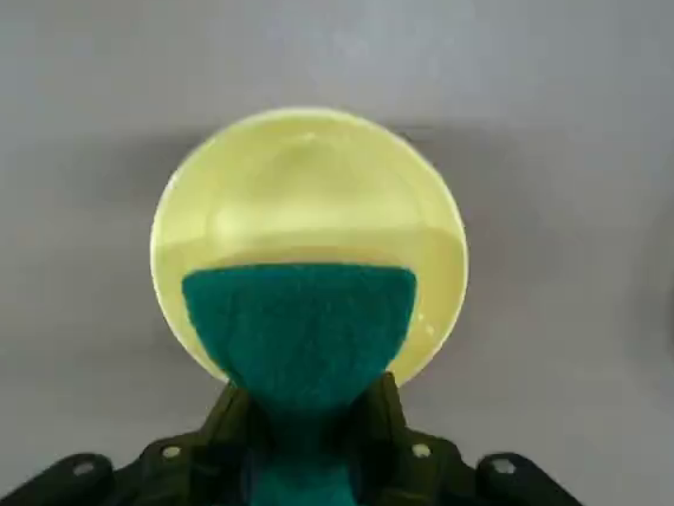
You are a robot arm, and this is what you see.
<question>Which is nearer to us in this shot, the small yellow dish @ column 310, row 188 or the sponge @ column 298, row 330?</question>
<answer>the sponge</answer>
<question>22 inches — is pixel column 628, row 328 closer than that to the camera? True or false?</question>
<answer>true</answer>
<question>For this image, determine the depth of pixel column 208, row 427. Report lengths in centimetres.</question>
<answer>11.1 centimetres</answer>
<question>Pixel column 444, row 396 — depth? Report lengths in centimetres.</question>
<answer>23.9 centimetres</answer>
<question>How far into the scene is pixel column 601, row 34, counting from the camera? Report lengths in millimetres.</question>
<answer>183 millimetres</answer>
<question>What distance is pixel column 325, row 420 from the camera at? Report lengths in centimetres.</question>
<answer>12.1 centimetres</answer>
